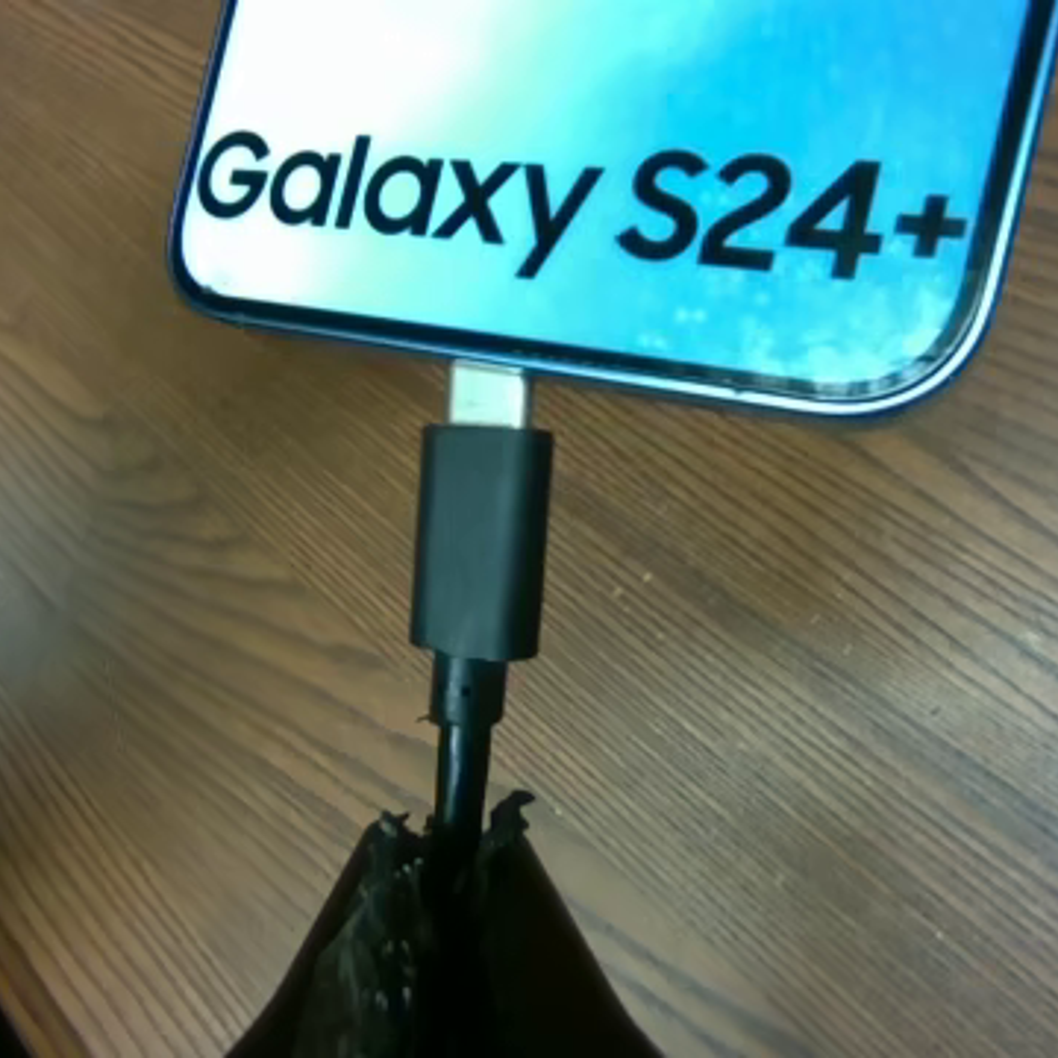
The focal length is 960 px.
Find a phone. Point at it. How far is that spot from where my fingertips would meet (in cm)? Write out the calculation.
Where the fingertips would meet: pixel (468, 875), depth ≈ 9.5 cm
Phone: pixel (665, 195), depth ≈ 7.4 cm
Forward = object depth - fingertip depth = 7.4 - 9.5 = -2.1 cm
Right of the fingertips ≈ 1.5 cm
Down from the fingertips ≈ -6.0 cm
Total distance = √(forward² + right² + down²) = √((-2.1)² + 1.5² + (-6.0)²) = 6.5 cm
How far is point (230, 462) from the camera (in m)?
0.393
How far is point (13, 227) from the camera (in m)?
0.488
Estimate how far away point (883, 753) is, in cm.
27.2
